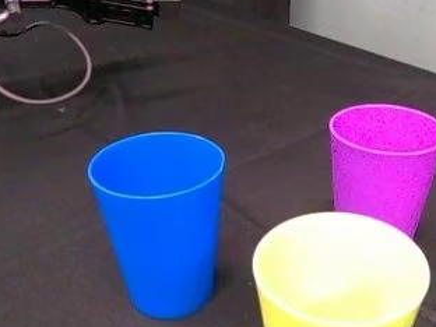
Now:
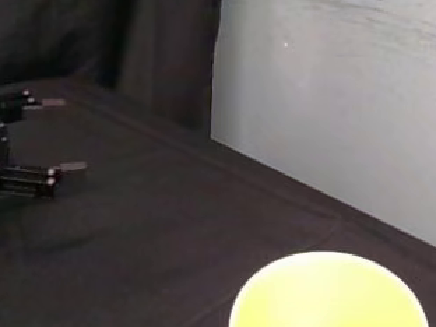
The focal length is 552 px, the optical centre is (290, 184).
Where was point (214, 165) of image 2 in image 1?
[295, 43]
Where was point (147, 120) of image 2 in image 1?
[229, 14]
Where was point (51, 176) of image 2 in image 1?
[149, 4]
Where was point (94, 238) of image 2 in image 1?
[185, 91]
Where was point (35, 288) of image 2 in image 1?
[135, 122]
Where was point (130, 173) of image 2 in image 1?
[216, 49]
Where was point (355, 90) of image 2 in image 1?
out of view
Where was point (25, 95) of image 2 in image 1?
out of view
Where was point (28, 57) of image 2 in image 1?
out of view
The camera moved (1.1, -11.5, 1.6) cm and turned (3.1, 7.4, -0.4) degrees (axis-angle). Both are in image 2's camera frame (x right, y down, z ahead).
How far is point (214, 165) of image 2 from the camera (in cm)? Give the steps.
In image 1: (295, 43)
Lens distortion: small
Without the rotation = (295, 43) rotated by (-3.1, -7.4, 0.4) degrees = (225, 73)
Parallax in y = 73 - 165 = -92 px
Pixels from centre = 73 - 184 = -111 px
Depth = (focal length × move down - pixels from centre × move ahead) / parallax = (552 × (-11.5) - (-111) × 1.6) / (-92) = (-6348 - (-177.6)) / (-92) = -6170.4 / (-92) = 67.1 cm
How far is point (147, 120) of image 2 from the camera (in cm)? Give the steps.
In image 1: (229, 14)
Lens distortion: small
Without the rotation = (229, 14) rotated by (-3.1, -7.4, 0.4) degrees = (158, 42)
Parallax in y = 42 - 120 = -78 px
Pixels from centre = 42 - 184 = -142 px
Depth = (focal length × move down - pixels from centre × move ahead) / parallax = (552 × (-11.5) - (-142) × 1.6) / (-78) = (-6348 - (-227.2)) / (-78) = -6120.8 / (-78) = 78.5 cm
